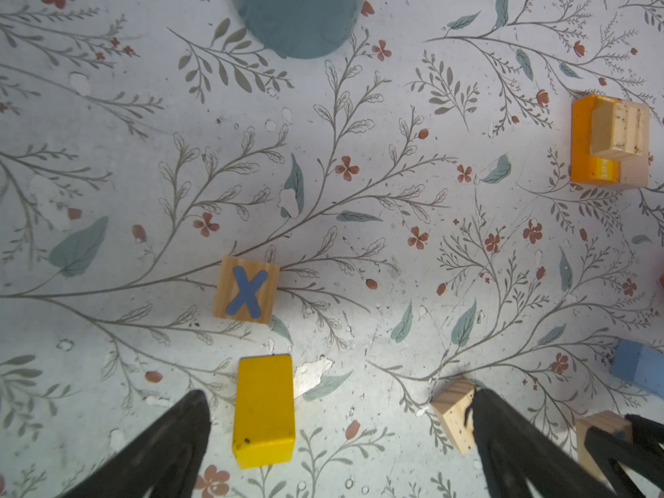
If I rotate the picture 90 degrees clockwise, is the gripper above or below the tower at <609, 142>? above
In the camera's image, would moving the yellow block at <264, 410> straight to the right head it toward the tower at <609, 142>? yes
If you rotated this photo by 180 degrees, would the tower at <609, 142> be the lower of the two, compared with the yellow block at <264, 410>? yes
